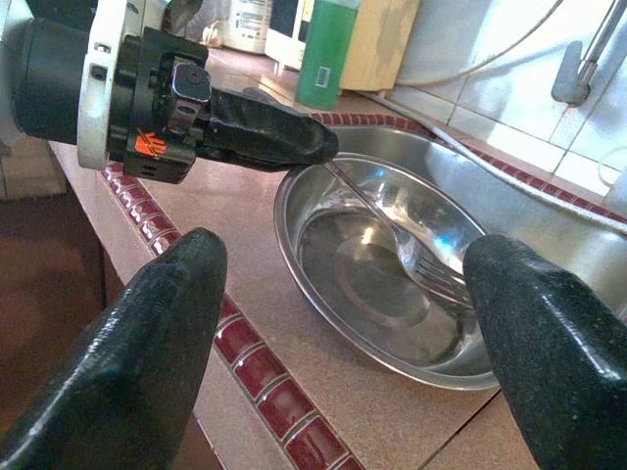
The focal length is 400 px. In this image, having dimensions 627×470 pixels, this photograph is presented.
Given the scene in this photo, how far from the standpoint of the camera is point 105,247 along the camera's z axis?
31.5 cm

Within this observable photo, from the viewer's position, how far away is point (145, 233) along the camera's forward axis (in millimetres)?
243

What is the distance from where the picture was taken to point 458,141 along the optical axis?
601 mm

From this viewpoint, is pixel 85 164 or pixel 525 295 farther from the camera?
pixel 85 164

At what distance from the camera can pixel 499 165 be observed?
1.863 ft

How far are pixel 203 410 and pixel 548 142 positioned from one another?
60.3 cm

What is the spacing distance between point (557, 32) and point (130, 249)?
620mm

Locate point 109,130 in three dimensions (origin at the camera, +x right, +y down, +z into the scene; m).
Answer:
(-0.081, -0.039, 0.154)

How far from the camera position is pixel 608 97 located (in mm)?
525

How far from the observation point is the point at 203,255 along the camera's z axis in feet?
0.287

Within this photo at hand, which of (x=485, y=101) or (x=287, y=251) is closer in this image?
(x=287, y=251)

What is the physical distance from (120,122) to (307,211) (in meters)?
0.113

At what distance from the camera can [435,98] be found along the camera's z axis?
71.1cm

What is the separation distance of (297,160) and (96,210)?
204 millimetres

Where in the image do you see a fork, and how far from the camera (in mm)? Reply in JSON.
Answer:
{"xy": [431, 273], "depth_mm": 249}

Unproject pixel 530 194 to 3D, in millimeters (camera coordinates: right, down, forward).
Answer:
(285, -48, 521)

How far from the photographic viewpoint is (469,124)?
2.207 ft
